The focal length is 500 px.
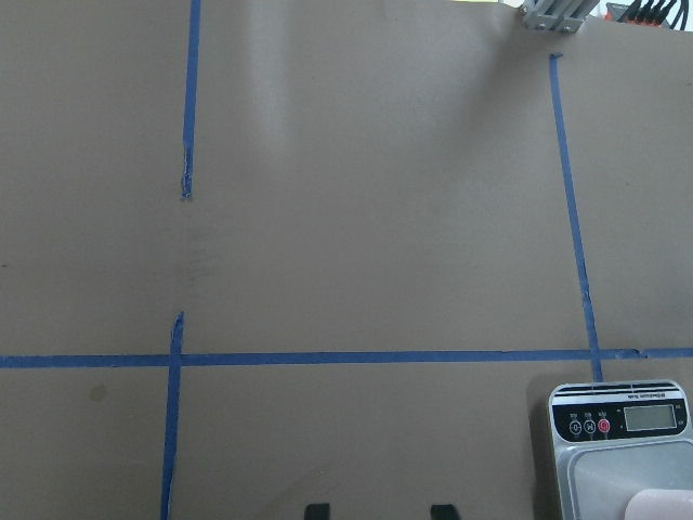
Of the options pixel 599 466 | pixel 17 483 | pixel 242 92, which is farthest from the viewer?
pixel 242 92

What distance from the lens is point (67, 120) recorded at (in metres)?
0.462

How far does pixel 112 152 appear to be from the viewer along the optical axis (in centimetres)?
46.2

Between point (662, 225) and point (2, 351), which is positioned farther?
point (662, 225)

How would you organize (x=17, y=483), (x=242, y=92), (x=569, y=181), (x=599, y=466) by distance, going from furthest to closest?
(x=569, y=181) > (x=242, y=92) > (x=599, y=466) > (x=17, y=483)

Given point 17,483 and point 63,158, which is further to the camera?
point 63,158

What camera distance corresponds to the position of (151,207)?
1.498 ft

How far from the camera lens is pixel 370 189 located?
0.501 metres

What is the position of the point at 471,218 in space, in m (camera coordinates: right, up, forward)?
(0.127, 0.046, 0.513)

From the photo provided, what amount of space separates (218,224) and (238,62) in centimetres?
17.3

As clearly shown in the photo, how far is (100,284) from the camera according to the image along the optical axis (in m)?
0.433

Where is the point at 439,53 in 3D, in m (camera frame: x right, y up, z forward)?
(0.101, 0.231, 0.555)

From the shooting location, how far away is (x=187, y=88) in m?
0.491

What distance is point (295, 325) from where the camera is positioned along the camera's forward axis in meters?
0.455

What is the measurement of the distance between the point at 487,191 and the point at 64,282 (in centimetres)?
40.9

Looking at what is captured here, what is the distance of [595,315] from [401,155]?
256 millimetres

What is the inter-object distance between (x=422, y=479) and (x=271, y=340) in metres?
0.180

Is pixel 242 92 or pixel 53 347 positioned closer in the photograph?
pixel 53 347

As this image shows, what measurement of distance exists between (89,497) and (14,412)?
3.56 inches

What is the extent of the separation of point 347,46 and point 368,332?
30.3 centimetres

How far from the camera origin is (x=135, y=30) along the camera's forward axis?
49.6 cm

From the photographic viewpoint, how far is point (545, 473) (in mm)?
463

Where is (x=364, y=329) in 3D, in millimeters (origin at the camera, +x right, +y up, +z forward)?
(16, -62, 465)
